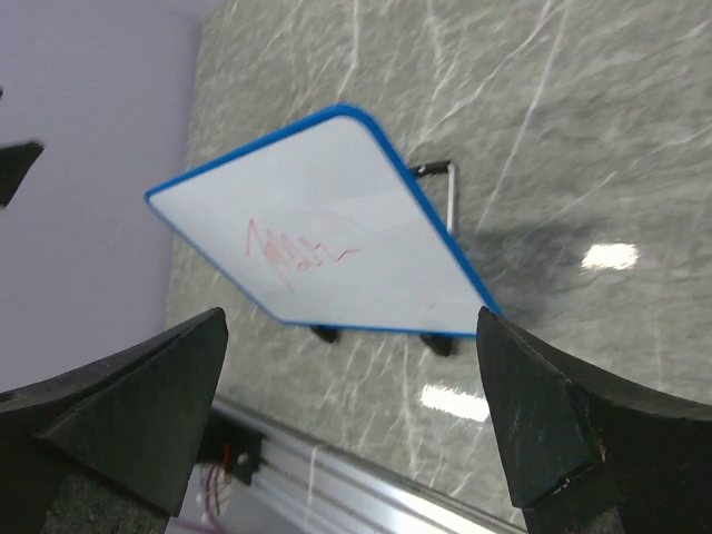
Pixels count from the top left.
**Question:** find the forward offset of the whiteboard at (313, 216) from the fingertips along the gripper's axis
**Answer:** 14.5 centimeters

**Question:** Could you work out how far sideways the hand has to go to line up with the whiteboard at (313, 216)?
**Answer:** Left 3.3 centimeters

